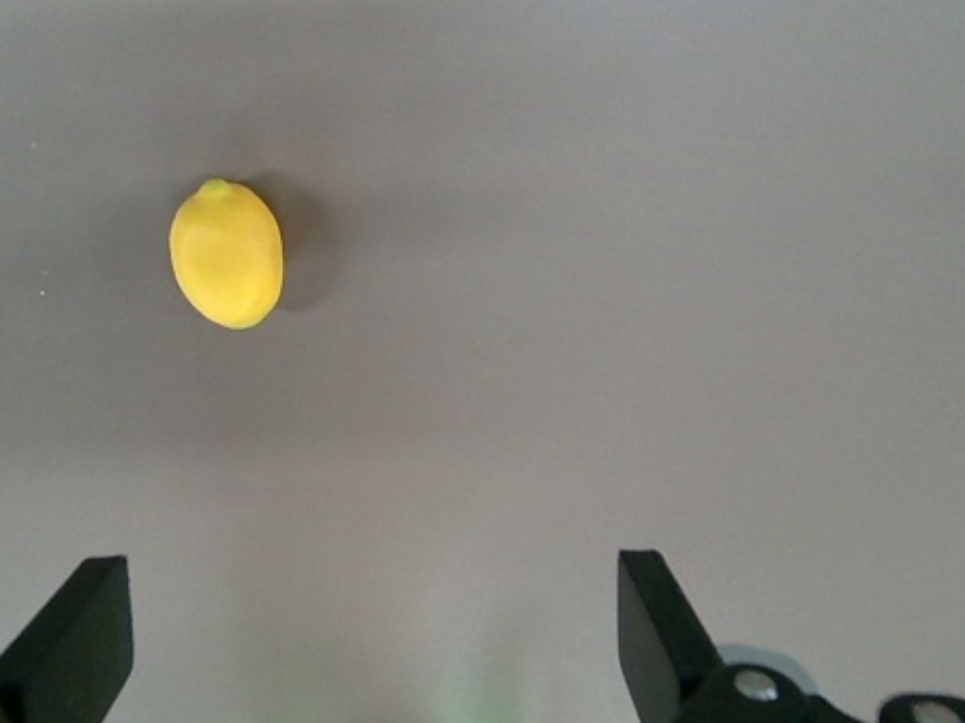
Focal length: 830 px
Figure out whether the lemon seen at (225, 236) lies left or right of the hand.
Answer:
left
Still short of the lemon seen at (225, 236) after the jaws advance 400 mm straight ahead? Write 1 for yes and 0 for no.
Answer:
0
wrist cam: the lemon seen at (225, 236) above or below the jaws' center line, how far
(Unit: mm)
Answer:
41 mm up
